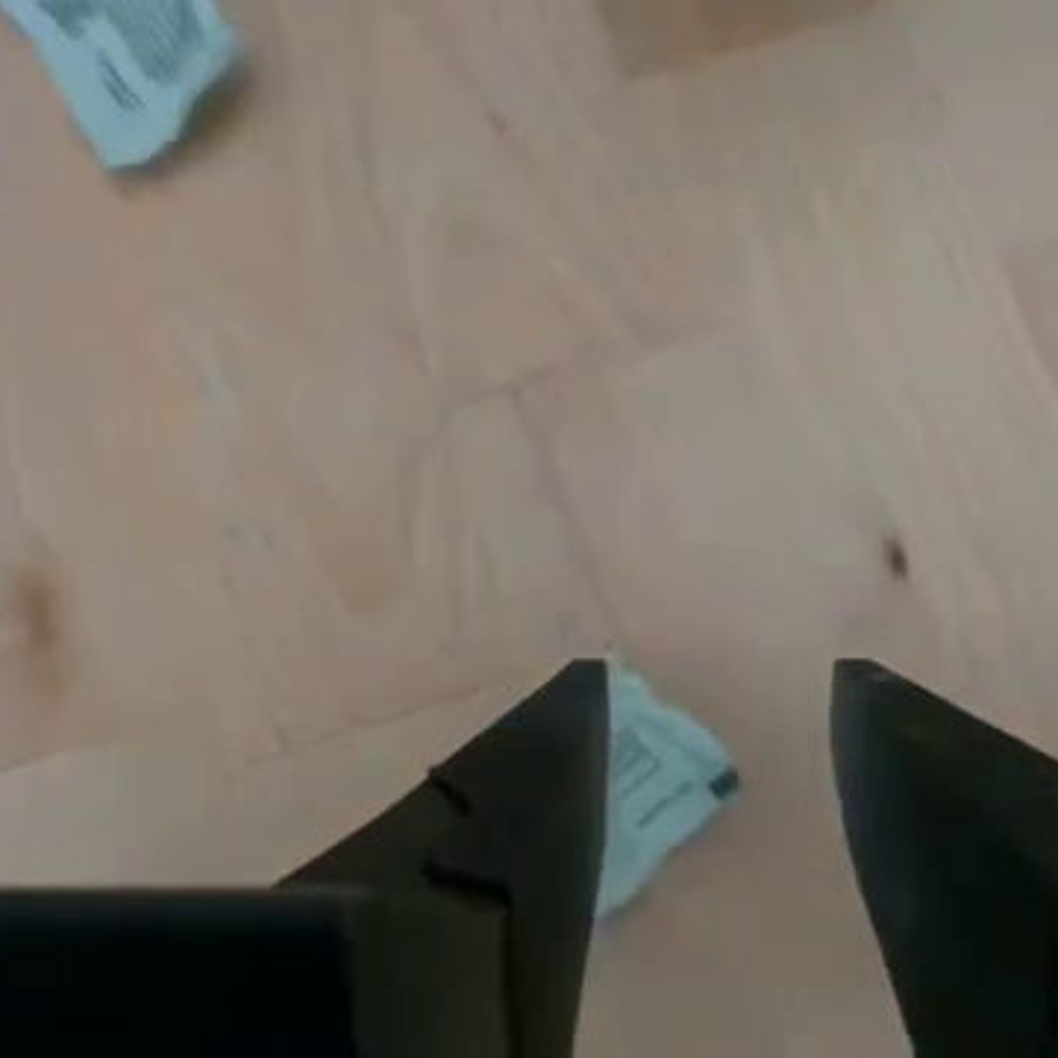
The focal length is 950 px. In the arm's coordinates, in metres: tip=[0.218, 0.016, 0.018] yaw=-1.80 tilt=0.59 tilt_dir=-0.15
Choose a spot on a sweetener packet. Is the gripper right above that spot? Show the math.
Sweetener packet: at (650, 780)
Going straight down, the gripper lands at: (708, 707)
Gap right in the image ≈ -0.009 m
Gap up in the image ≈ -0.010 m
Image right, in the arm's axes = (cos(yaw), sin(yaw)) = (cos(-1.80), sin(-1.80)) = (-0.227, -0.974)
Image up, in the arm's axes = (-sin(yaw), cos(yaw)) = (0.974, -0.227)
Move = gap right × image right + gap up × image up = -0.009 × (-0.227, -0.974) + (-0.010) × (0.974, -0.227) = (-0.008, 0.011) m
Target = tip + move = (0.218, 0.016) + (-0.008, 0.011) = (0.210, 0.027) m
Distance to move = √((-0.008)² + 0.011²) = 0.014 m
Lined up (within 0.02 m)? 0.014 < 0.02, so yes
